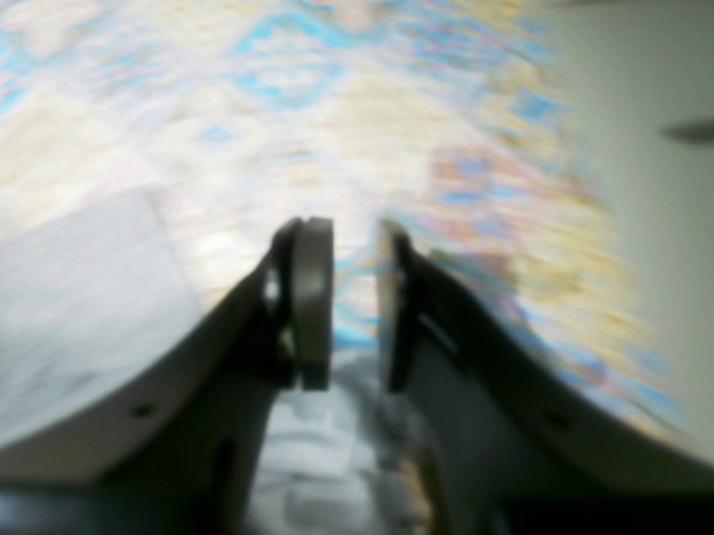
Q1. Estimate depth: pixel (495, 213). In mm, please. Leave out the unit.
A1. 296

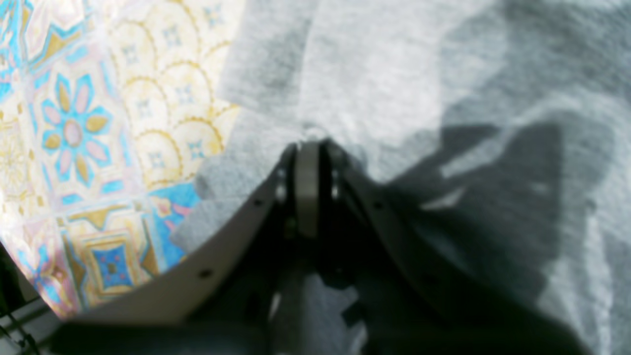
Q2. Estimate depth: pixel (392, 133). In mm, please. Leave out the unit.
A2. 110

